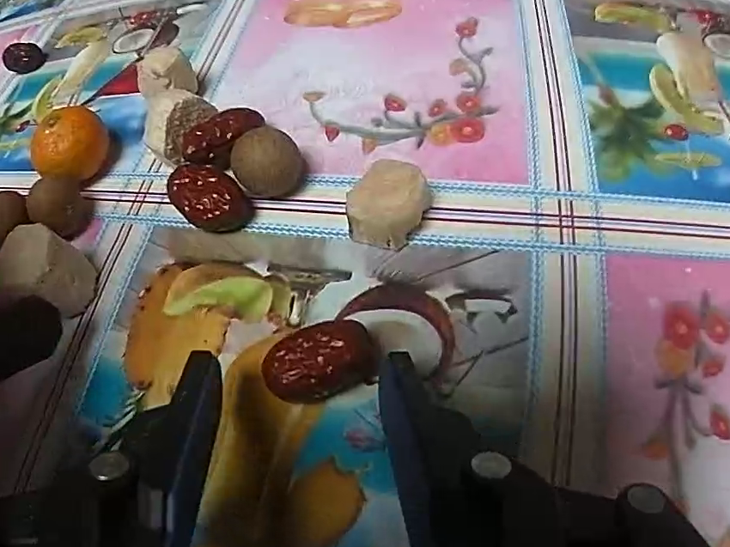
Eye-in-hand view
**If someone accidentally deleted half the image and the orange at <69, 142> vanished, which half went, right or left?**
left

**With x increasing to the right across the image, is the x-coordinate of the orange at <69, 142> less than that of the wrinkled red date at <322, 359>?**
yes

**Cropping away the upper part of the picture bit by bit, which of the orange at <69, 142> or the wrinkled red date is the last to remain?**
the wrinkled red date

